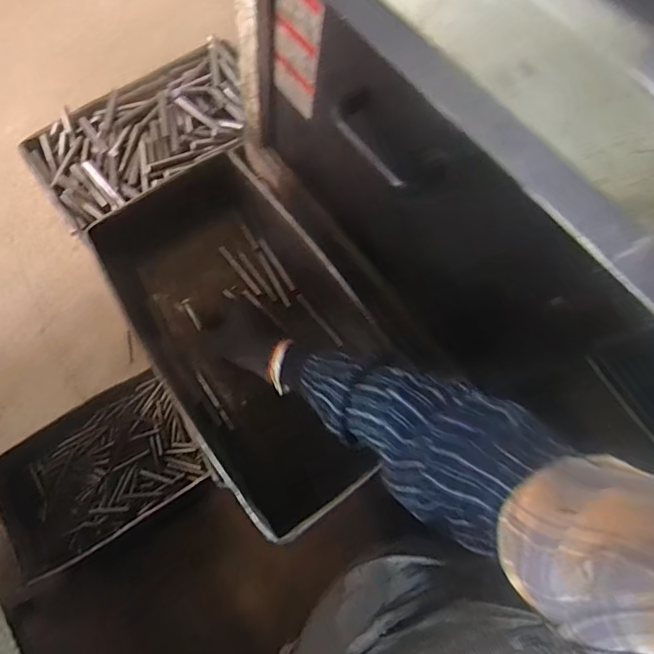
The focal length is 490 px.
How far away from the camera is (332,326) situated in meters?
0.787

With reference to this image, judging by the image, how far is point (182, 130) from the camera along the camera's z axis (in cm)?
83.3

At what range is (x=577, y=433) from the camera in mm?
644

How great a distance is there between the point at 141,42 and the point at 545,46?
2.390 m

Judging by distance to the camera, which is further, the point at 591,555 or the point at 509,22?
the point at 509,22

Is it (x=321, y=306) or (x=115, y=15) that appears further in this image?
(x=115, y=15)

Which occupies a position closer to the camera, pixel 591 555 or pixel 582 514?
pixel 591 555

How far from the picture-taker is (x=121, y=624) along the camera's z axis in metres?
1.275

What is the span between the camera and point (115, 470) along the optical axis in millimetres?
1320

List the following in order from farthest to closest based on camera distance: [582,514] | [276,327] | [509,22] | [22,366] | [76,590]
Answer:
[22,366], [76,590], [276,327], [509,22], [582,514]

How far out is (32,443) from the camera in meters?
1.321

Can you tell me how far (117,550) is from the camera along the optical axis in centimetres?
128.8

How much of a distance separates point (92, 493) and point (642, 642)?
1.362m

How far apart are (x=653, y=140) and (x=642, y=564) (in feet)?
0.728

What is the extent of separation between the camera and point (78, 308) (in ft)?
4.963

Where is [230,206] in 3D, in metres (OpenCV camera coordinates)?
(-0.164, -0.206, 0.778)

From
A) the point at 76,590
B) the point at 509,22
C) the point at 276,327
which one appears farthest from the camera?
the point at 76,590

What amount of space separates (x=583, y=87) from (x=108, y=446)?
53.65 inches

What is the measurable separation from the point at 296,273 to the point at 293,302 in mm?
59

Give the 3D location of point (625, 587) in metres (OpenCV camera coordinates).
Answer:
(0.120, 0.104, 0.232)

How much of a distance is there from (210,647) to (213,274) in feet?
3.308

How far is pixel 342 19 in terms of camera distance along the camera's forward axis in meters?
0.473

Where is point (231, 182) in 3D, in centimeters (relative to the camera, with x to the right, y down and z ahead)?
(-16.2, -24.4, 77.0)
